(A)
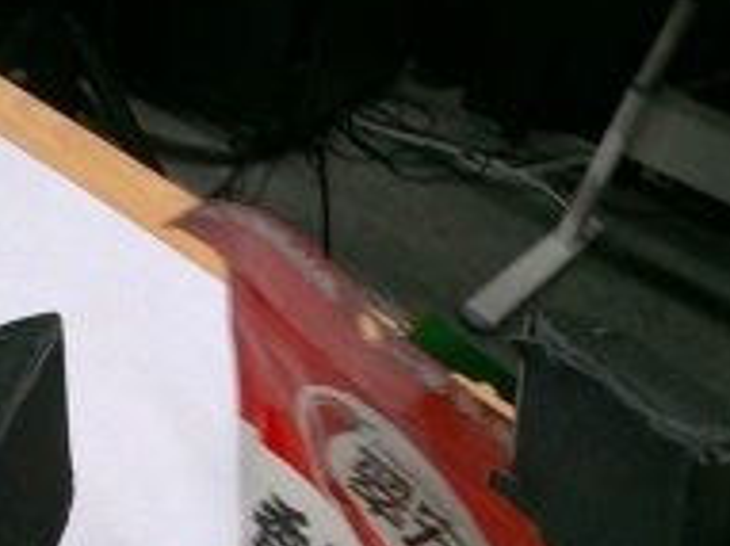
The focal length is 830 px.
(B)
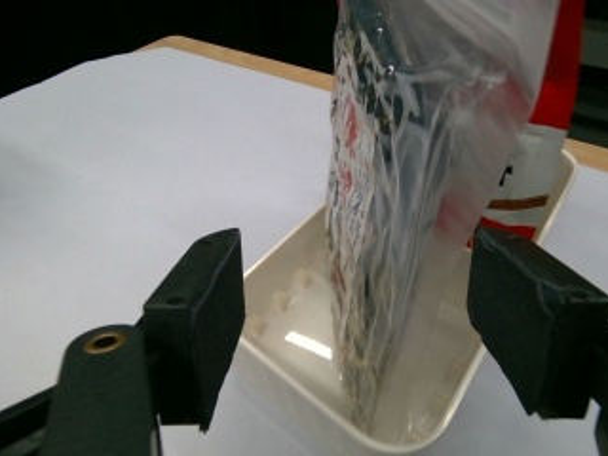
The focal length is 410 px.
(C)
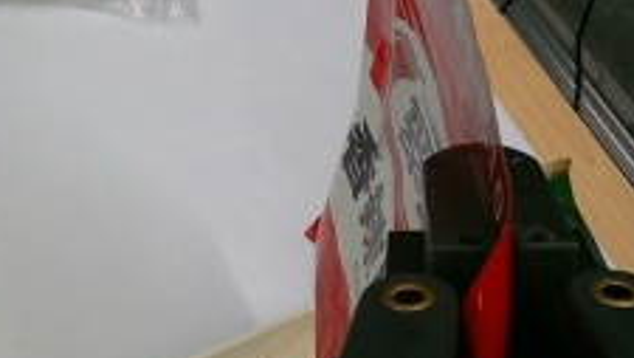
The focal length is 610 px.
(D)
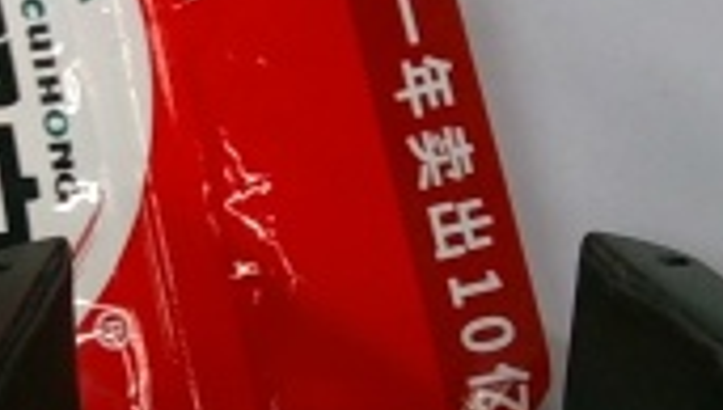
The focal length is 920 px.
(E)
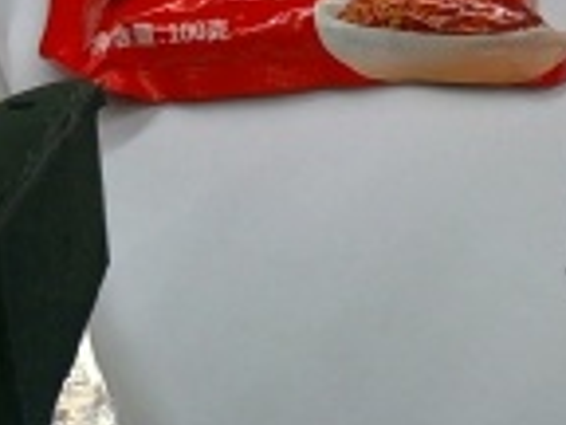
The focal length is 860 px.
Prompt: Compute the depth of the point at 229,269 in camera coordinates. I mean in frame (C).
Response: The depth of the point at 229,269 is 0.39 metres.

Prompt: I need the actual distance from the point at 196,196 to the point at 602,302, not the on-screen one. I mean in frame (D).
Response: distance from the point at 196,196 to the point at 602,302 is roughly 0.05 metres

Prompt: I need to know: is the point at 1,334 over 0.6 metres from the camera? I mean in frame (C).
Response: no

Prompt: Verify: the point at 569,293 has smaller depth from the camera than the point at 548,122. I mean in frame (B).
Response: yes

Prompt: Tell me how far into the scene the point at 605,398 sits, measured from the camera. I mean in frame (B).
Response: The distance between the camera and the point at 605,398 comes out to 0.06 metres.

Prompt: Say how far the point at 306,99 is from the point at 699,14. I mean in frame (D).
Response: The 3D distance between the point at 306,99 and the point at 699,14 comes to 0.05 metres.

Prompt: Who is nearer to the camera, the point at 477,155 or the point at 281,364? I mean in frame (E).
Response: Of the point at 281,364 and the point at 477,155, the one nearer the lens is the point at 281,364.

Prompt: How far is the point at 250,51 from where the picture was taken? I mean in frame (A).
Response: From the lens, the point at 250,51 is about 1.71 metres away.

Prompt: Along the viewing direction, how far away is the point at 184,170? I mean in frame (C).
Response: The distance between the camera and the point at 184,170 comes out to 0.41 metres.

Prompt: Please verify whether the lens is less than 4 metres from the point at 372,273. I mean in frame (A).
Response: yes

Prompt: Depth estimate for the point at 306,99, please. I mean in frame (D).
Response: The picture puts the point at 306,99 at a depth of 0.12 metres.

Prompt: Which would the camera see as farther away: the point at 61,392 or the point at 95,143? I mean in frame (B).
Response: Comparing how far the point at 61,392 and the point at 95,143 are from the camera, the farther is the point at 95,143.

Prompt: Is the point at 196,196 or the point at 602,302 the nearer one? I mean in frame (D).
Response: Looking at the point at 196,196 and the point at 602,302, what sits nearer the lens is the point at 602,302.

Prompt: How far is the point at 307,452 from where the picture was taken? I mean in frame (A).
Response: Looking through the camera, the point at 307,452 is about 0.25 metres away.

